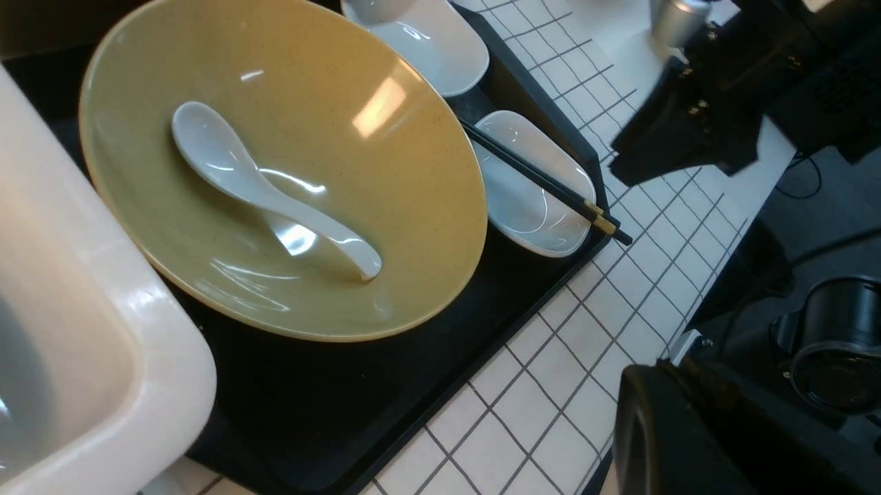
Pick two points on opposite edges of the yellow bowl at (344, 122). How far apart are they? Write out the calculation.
True span ≈ 21.6 cm
Edges: (95, 53), (469, 277)
Span in pixels = √((469 - 95)² + (277 - 53)²) = 436 px
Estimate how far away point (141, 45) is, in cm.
32.7
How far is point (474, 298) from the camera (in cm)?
46.5
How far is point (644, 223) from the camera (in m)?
0.632
